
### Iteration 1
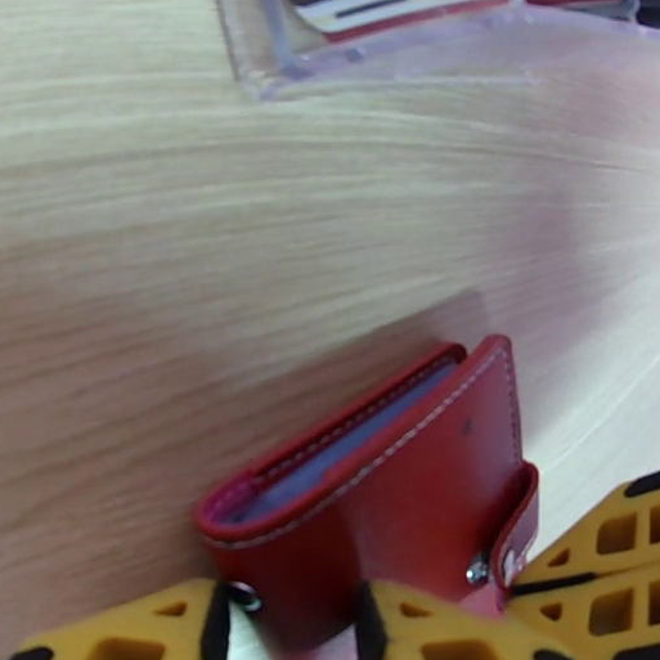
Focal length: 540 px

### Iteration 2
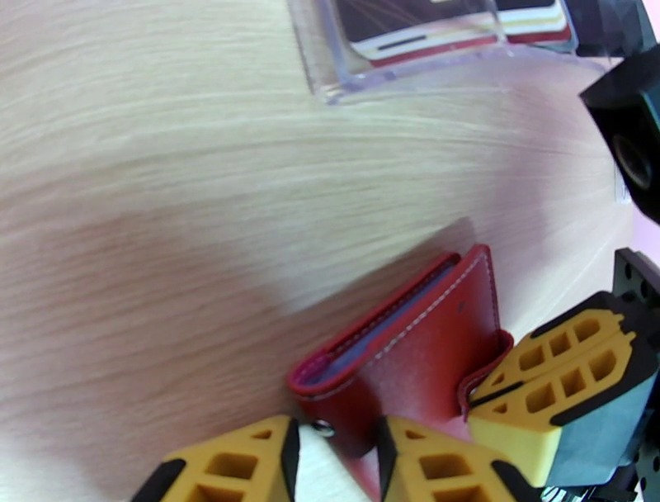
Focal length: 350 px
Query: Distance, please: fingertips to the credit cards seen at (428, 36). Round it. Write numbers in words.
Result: Ten centimetres
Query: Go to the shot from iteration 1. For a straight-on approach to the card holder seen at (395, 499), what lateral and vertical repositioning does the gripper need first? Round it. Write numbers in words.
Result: Two centimetres right and one centimetre up
